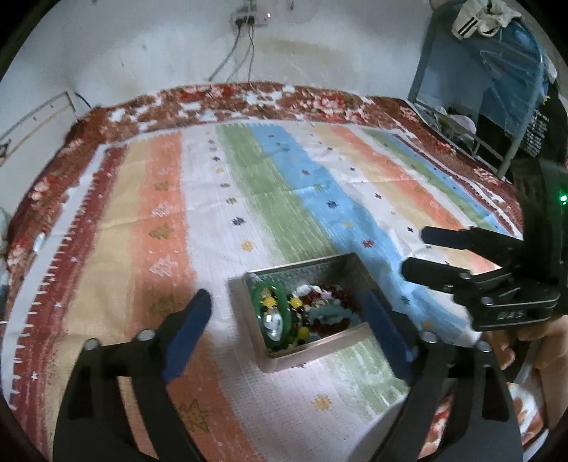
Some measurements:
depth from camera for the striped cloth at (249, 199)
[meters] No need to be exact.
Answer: The striped cloth at (249, 199) sits about 0.40 meters away.
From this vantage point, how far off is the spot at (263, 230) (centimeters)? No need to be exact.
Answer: Close to 35 centimeters.
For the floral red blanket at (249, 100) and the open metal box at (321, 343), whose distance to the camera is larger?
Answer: I think the floral red blanket.
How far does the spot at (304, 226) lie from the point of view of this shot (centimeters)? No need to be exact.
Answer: About 38 centimeters from the camera.
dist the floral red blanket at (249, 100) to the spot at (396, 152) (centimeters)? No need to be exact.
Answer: The distance is about 67 centimeters.
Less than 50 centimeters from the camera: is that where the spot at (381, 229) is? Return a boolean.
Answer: true
